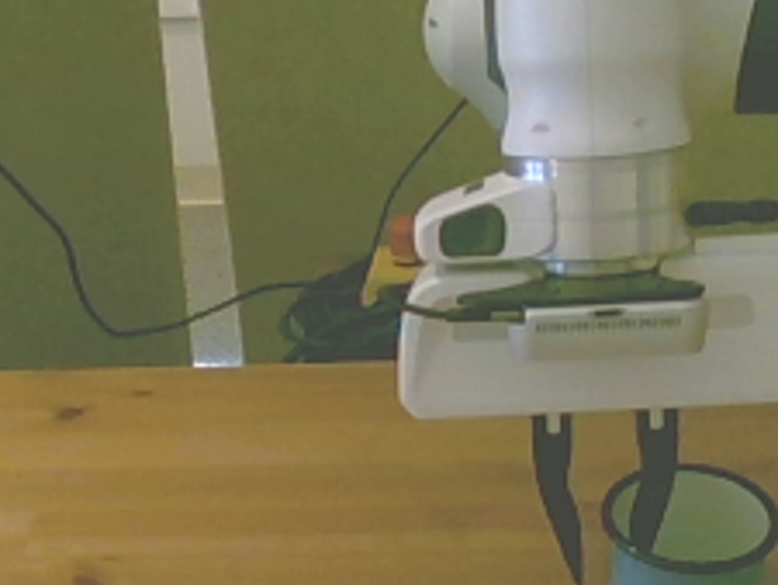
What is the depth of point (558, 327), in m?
0.655
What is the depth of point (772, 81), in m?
0.658
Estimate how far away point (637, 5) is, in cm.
57.8
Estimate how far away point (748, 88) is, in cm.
66.5
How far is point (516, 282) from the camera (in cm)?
63.6
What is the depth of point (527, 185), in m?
0.617
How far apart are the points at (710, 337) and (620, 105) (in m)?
0.121
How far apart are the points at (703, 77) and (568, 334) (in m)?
0.143
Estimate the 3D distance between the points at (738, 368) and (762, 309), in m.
0.030
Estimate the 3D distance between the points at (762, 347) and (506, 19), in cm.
19.4
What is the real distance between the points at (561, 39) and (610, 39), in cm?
2.0
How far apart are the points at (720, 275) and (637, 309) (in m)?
0.041
